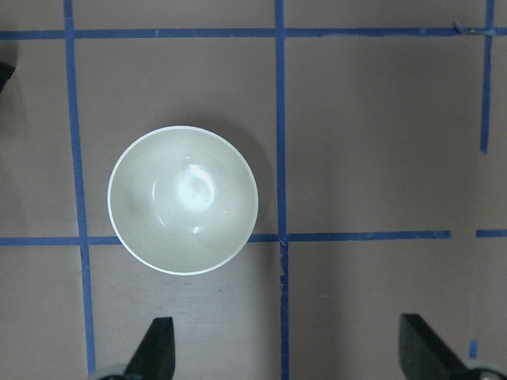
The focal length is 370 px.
Along where the gripper points, the separation between its tips and the bowl located at (x=184, y=197) is 282 millimetres.
Along its own axes, the gripper should go toward the bowl located at (x=184, y=197) by 100 millimetres left and 18 millimetres up.
